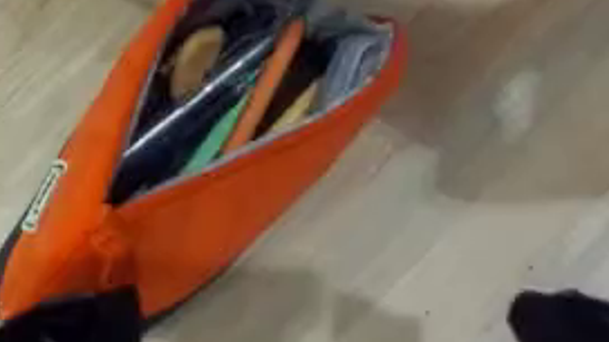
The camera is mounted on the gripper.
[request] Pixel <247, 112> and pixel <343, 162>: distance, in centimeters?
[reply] About 6.7 cm
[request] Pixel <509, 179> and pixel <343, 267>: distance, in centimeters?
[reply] About 9.9 cm
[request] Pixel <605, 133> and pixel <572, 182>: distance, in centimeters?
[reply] About 3.3 cm
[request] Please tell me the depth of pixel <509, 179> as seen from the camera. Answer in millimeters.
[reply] About 457 mm
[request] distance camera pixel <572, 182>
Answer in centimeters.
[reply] About 46.3 cm
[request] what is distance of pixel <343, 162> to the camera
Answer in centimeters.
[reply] About 44.3 cm
